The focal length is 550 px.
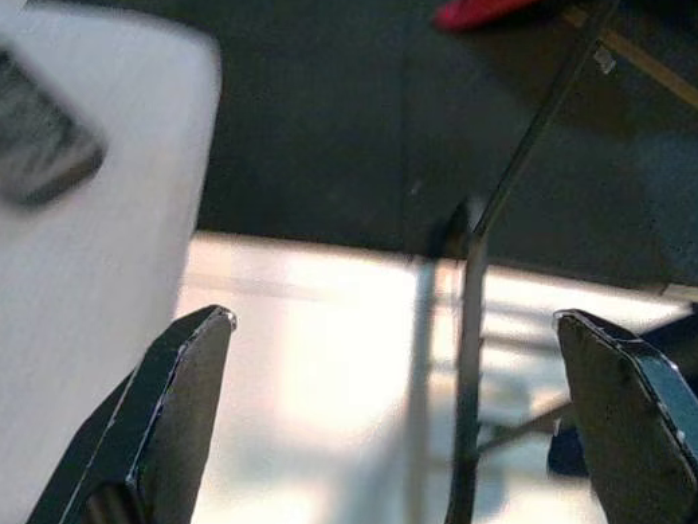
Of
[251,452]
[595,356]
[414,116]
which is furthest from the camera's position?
[414,116]

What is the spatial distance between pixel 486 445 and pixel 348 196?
1.539 feet

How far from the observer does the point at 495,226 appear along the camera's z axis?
0.92 meters

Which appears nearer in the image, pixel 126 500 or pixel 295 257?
pixel 126 500

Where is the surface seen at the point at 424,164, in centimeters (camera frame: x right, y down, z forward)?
(13.7, -17.6, 98.5)

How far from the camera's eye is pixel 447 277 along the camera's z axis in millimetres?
876

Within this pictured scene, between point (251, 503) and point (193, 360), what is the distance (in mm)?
660

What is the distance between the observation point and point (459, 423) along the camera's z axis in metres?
0.65

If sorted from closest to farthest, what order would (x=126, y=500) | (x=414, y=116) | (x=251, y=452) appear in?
(x=126, y=500) < (x=251, y=452) < (x=414, y=116)

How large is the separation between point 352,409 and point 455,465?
0.18 meters

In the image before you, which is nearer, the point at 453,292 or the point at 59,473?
the point at 59,473

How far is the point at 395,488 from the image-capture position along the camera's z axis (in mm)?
713

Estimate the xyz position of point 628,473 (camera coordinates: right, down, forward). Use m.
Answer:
(0.043, 0.032, 0.082)

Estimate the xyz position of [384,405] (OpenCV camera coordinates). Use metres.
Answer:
(0.050, 0.198, 0.763)

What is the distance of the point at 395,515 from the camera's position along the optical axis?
2.286 feet

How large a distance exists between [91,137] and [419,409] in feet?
1.74

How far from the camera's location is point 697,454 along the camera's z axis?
6.9 cm

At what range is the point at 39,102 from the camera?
51.1 cm

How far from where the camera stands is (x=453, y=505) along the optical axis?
607 mm

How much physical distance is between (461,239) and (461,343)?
183 millimetres

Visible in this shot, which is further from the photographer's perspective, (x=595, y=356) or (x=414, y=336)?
(x=414, y=336)

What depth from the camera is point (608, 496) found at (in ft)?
0.29
